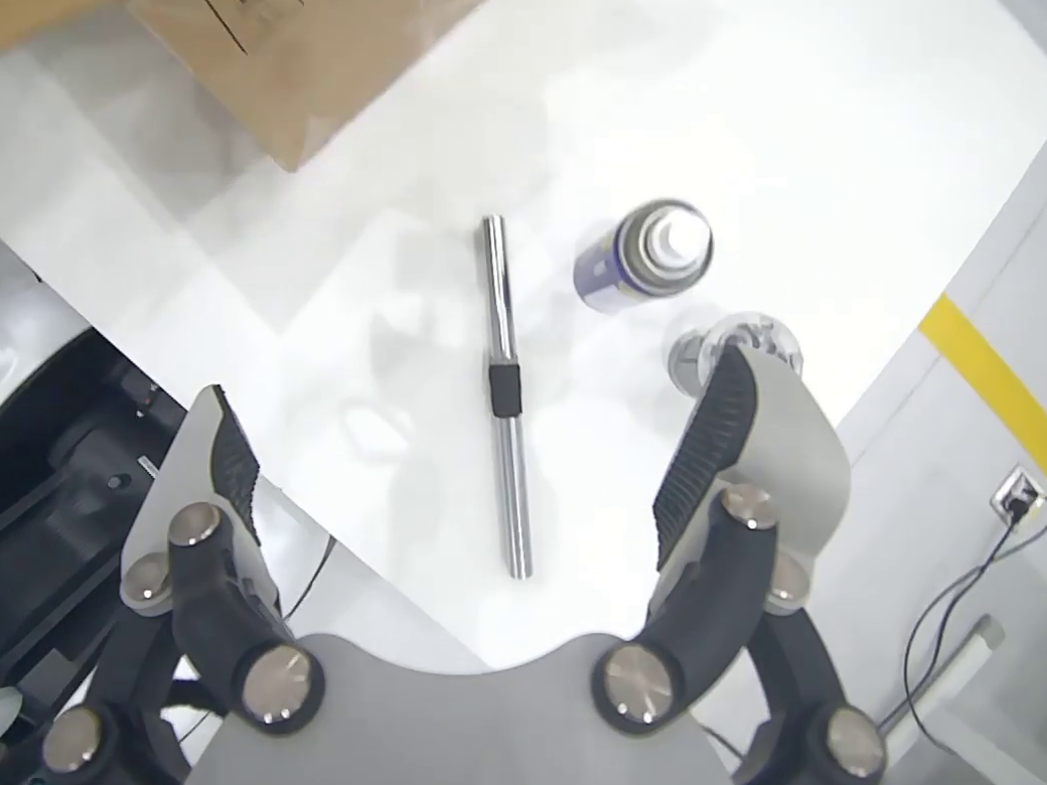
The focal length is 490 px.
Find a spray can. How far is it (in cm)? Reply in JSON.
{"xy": [641, 253], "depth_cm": 21.5}
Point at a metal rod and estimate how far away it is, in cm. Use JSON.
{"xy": [507, 396], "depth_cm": 29.5}
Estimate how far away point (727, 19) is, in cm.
31.5
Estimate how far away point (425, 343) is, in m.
0.311
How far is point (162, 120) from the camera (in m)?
0.308
